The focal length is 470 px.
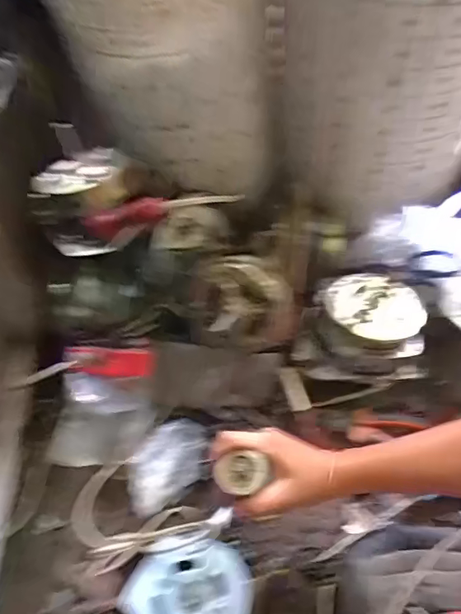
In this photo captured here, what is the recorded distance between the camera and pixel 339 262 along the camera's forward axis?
0.66 m

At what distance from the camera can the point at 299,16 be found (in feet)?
1.92

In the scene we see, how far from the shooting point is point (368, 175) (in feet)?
2.18

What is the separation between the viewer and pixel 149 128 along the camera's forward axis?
0.66 m

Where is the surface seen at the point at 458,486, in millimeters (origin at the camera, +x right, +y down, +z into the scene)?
(202, 159, 378)

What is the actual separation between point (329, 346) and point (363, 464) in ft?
0.61

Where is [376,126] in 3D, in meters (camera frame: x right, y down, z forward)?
(0.183, -0.212, 0.612)

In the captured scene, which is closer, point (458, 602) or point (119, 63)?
point (458, 602)

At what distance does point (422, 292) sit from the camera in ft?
1.95

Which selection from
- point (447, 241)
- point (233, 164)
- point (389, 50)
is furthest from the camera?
point (233, 164)

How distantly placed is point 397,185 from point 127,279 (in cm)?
39.3

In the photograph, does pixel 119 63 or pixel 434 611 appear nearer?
pixel 434 611

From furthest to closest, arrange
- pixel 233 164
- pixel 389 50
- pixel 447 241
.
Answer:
1. pixel 233 164
2. pixel 447 241
3. pixel 389 50

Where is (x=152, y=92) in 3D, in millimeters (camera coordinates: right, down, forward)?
(-85, -241, 621)

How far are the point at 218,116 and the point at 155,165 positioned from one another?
0.11 meters

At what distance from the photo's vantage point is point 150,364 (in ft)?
1.97

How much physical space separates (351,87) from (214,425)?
1.403 feet

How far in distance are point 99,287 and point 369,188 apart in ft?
1.27

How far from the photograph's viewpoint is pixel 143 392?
604 mm

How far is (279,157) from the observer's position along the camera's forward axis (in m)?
0.75

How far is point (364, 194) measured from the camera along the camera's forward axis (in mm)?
686

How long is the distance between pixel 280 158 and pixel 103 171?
0.879 ft

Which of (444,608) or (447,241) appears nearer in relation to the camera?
(444,608)
